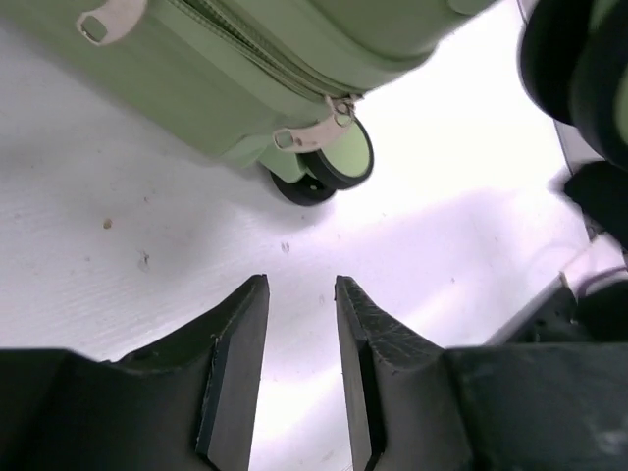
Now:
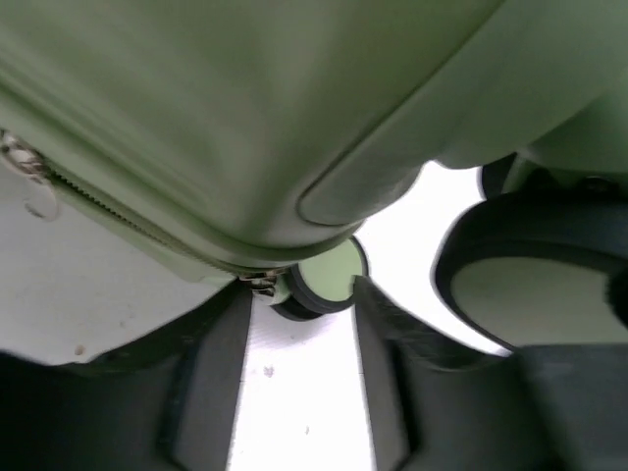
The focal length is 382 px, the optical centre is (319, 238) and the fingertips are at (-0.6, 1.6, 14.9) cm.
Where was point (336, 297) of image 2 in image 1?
[351, 173]
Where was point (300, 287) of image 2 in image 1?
[322, 160]
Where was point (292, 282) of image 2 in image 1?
[314, 156]
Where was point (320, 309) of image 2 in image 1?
[336, 183]
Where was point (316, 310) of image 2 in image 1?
[330, 187]
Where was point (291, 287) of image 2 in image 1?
[310, 163]
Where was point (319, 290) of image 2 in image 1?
[337, 166]
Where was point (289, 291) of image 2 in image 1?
[306, 168]
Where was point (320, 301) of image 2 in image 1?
[338, 174]
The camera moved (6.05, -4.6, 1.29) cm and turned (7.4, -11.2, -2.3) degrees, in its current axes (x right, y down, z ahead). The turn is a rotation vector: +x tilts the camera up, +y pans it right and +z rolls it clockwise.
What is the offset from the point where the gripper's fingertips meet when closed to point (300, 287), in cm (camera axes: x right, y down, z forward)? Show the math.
Match in image 1: (322, 160)
Lens distortion: small
Corrected for the turn = (322, 160) rotated by (-7.4, 11.2, 2.3) degrees = (399, 211)
Parallax in x = 399 - 300 = 99 px
Pixels from centre = 399 - 319 = 80 px
Depth = (focal length · move right - pixels from centre · move ahead) / parallax = (382 · 6.05 - 80 · 1.29) / 99 = (2311.1 - 103.2) / 99 = 2207.9 / 99 = 22.3 cm
Right of the camera = (x - centre x) · depth / focal length = (300 - 319) · 22.3 / 382 = -1.1 cm
Down from the camera = (y - centre y) · depth / focal length = (287 - 238) · 22.3 / 382 = 2.9 cm
Offset = (right, down, depth) - fingertips = (-1.1, 2.9, 22.3) - (-0.6, 1.6, 14.9) = (-0.5, 1.3, 7.4) cm
Between the fingers? no
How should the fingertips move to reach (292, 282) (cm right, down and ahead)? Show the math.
Match in image 1: (314, 156)
Lens distortion: small
Corrected for the turn = (314, 156) rotated by (-7.4, 11.2, 2.3) degrees = (391, 207)
Parallax in x = 391 - 292 = 99 px
Pixels from centre = 391 - 319 = 72 px
Depth = (focal length · move right - pixels from centre · move ahead) / parallax = (382 · 6.05 - 72 · 1.29) / 99 = (2311.1 - 92.88) / 99 = 2218.22 / 99 = 22.4 cm
Right of the camera = (x - centre x) · depth / focal length = (292 - 319) · 22.4 / 382 = -1.6 cm
Down from the camera = (y - centre y) · depth / focal length = (282 - 238) · 22.4 / 382 = 2.6 cm
Offset = (right, down, depth) - fingertips = (-1.6, 2.6, 22.4) - (-0.6, 1.6, 14.9) = (-1.0, 1.0, 7.5) cm
Between the fingers? no
